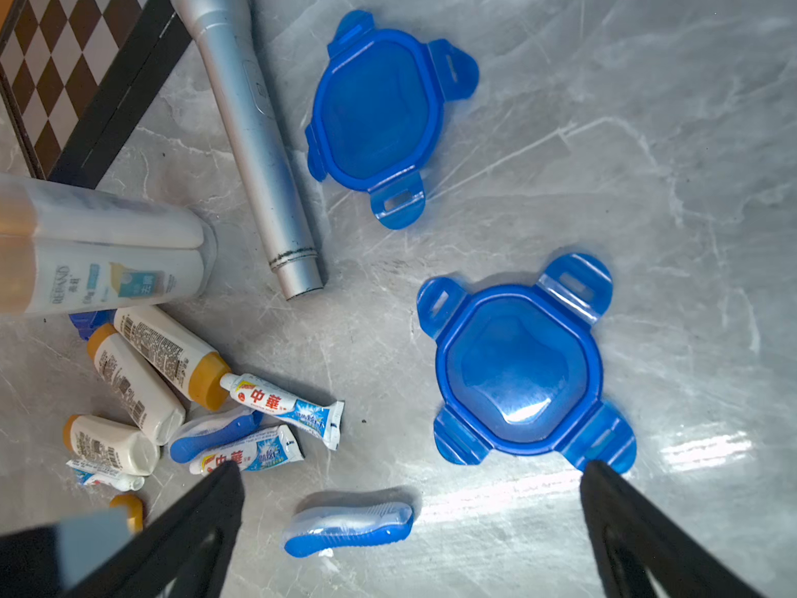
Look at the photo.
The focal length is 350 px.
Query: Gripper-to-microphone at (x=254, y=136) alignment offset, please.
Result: left 10.2 centimeters, then up 6.7 centimeters
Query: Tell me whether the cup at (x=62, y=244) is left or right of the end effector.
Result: left
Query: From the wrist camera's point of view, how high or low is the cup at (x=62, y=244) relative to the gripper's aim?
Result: up 1.7 centimeters
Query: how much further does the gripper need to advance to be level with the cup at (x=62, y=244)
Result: ~12.4 centimeters
